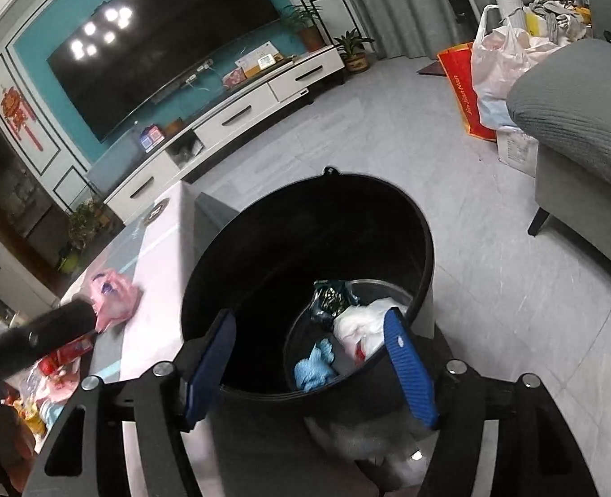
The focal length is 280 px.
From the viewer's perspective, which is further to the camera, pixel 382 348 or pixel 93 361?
pixel 93 361

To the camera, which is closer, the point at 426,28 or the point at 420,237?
the point at 420,237

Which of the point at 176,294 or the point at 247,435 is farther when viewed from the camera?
the point at 176,294

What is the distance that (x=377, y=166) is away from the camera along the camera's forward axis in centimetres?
100.1

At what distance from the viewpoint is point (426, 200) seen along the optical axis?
0.780 metres

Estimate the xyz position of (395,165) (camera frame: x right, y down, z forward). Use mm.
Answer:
(331, -304, 952)

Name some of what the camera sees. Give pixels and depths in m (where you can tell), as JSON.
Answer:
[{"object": "blue cloth", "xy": [314, 367], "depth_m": 0.270}, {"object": "crumpled white plastic bag", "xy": [357, 326], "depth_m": 0.246}, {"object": "dark green wrapper", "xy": [330, 299], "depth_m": 0.343}, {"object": "grey sofa", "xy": [594, 122]}, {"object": "black bin", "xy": [236, 266], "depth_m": 0.304}]

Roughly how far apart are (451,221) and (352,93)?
140.2 cm

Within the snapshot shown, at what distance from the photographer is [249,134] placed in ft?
6.109

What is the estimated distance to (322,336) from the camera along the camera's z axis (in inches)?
13.04

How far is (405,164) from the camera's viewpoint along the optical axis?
36.65 inches

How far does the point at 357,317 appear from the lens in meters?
0.252

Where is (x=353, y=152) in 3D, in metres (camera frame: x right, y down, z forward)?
(0.210, -0.418, 1.143)

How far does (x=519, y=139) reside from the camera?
572 millimetres

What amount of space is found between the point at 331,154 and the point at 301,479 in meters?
1.219

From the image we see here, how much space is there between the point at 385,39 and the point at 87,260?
2.994 metres

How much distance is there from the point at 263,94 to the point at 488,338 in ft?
6.221

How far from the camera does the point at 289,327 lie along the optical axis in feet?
1.172
